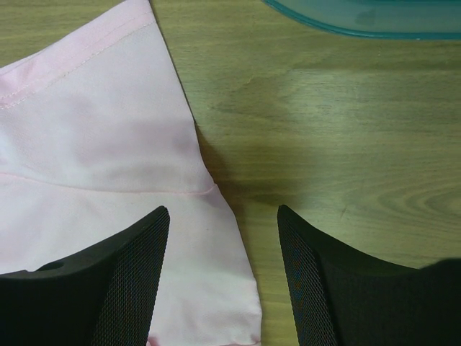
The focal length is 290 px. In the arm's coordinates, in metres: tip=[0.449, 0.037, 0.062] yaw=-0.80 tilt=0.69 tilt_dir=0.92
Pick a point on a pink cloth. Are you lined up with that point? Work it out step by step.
Pink cloth: at (99, 151)
Where the gripper would land if it went straight down: (232, 191)
Offset right in the image ≈ -0.091 m
Offset up in the image ≈ 0.027 m
Image right, in the arm's axes = (cos(yaw), sin(yaw)) = (cos(-0.80), sin(-0.80)) = (0.697, -0.717)
Image up, in the arm's axes = (-sin(yaw), cos(yaw)) = (0.717, 0.697)
Move = offset right × image right + offset up × image up = -0.091 × (0.697, -0.717) + 0.027 × (0.717, 0.697) = (-0.044, 0.084) m
Goal = tip + move = (0.449, 0.037) + (-0.044, 0.084) = (0.405, 0.121) m
Length of the move = √((-0.044)² + 0.084²) = 0.095 m
Lined up (within 0.02 m)? 0.095 ≥ 0.02, so no
